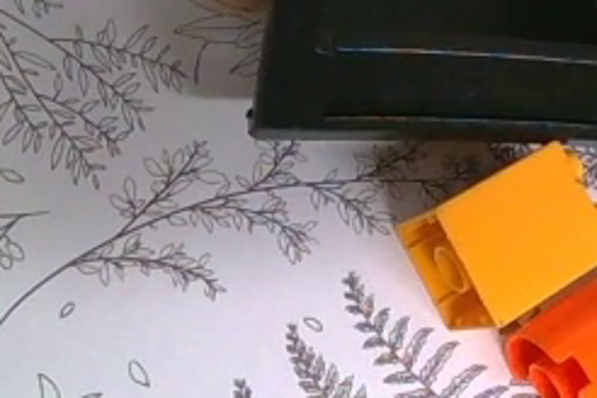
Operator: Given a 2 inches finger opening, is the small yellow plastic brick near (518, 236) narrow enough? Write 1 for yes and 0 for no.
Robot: 1
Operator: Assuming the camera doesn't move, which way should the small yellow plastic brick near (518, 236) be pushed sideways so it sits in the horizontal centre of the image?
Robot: left
